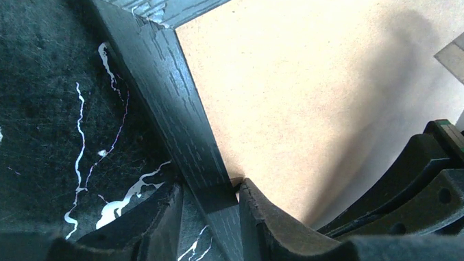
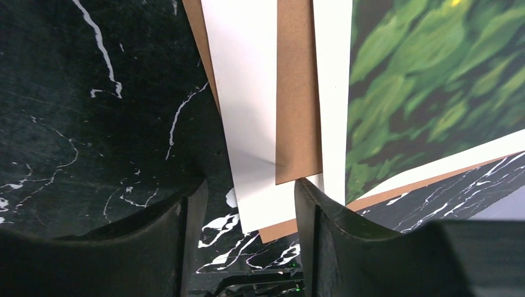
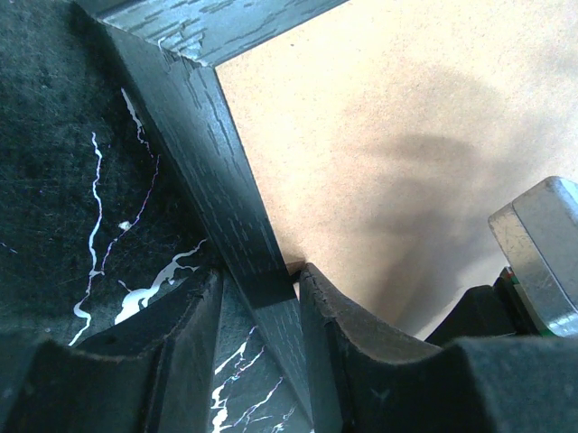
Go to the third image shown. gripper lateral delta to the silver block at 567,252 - right by 0.084 m
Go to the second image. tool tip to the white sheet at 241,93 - 0.056 m
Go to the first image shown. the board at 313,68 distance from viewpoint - 0.133 m
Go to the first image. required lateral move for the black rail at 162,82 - left
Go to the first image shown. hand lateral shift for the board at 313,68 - right by 0.047 m
